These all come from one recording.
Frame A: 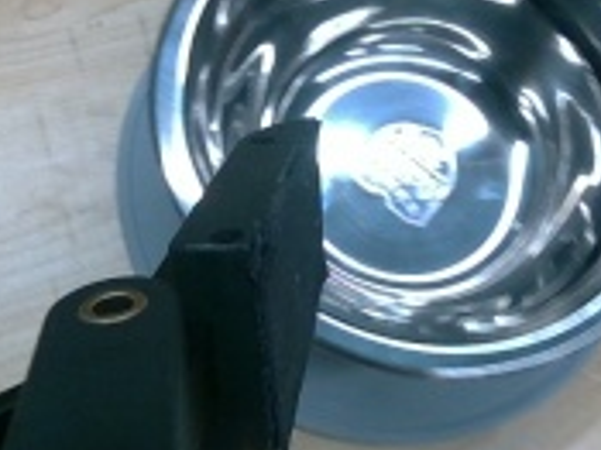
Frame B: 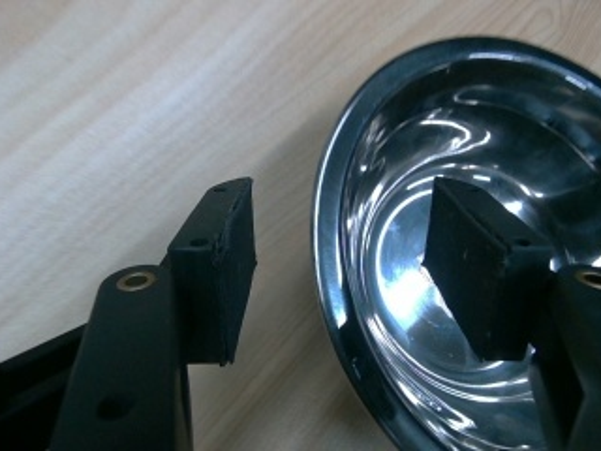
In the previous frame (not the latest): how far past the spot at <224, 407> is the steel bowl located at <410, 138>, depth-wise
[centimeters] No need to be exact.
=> About 14 centimetres.
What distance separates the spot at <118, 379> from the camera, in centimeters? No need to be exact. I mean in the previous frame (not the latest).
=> Roughly 7 centimetres.
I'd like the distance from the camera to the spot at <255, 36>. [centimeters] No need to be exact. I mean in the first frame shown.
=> Close to 20 centimetres.
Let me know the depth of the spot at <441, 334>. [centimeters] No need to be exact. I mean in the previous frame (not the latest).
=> It's roughly 17 centimetres from the lens.
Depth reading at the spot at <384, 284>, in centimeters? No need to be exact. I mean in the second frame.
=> 14 centimetres.
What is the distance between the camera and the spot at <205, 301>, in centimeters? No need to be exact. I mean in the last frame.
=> I'd estimate 8 centimetres.
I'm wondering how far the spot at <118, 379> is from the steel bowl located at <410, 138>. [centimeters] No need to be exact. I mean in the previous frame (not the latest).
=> ~17 centimetres
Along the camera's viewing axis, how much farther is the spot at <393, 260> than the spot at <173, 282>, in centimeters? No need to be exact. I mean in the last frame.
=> The spot at <393, 260> is 6 centimetres farther back.
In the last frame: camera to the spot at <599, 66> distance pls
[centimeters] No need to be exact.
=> Around 20 centimetres.
